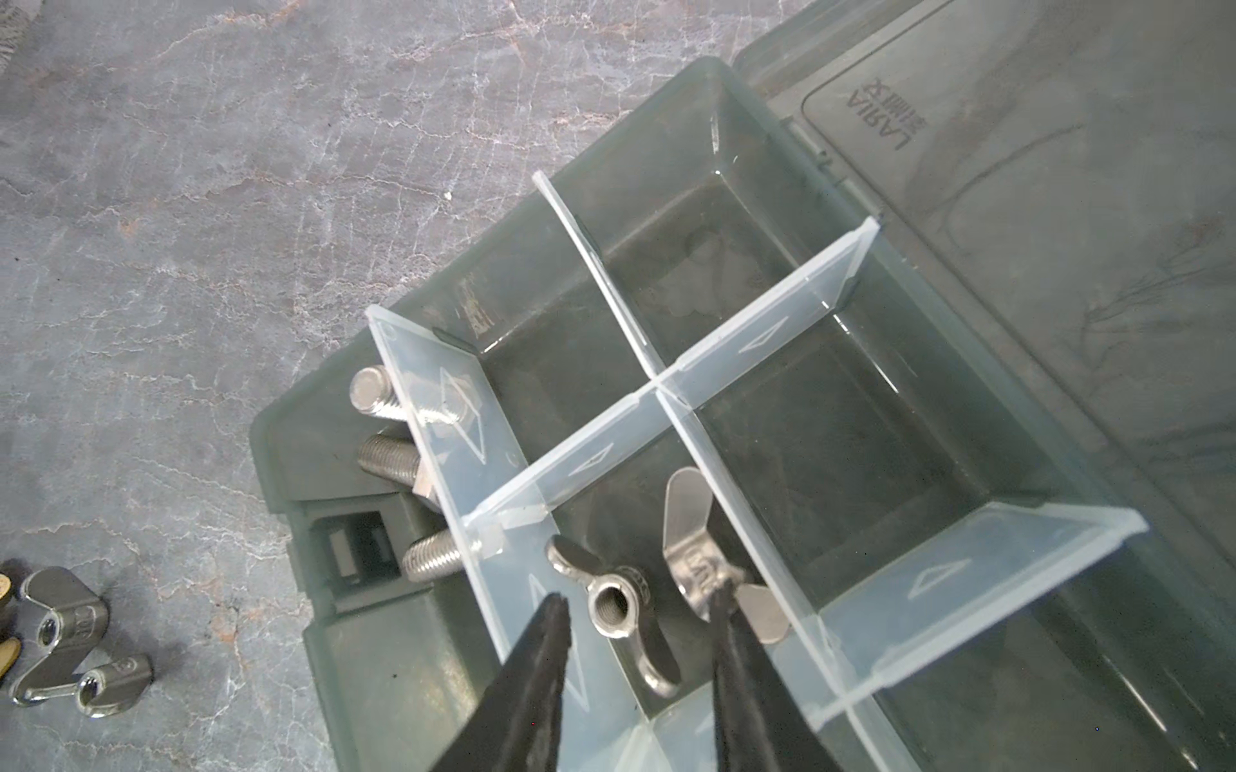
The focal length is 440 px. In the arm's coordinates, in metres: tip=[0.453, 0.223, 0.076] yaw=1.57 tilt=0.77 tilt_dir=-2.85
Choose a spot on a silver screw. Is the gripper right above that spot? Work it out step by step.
Silver screw: pixel (371, 392)
Where the gripper would land: (672, 584)
Offset right in the image: about -0.088 m
Offset up in the image: about 0.056 m
Image right, in the arm's axes = (cos(yaw), sin(yaw)) = (cos(1.57), sin(1.57)) = (0.001, 1.000)
Image up, in the arm's axes = (-sin(yaw), cos(yaw)) = (-1.000, 0.001)
Move = offset right * image right + offset up * image up = -0.088 * (0.001, 1.000) + 0.056 * (-1.000, 0.001) = (-0.056, -0.088) m
New position = tip + move = (0.453, 0.223) + (-0.056, -0.088) = (0.397, 0.135) m
Length of the move = sqrt((-0.056)^2 + (-0.088)^2) = 0.104 m
Lined up (within 0.02 m)? 0.104 >= 0.02, so no
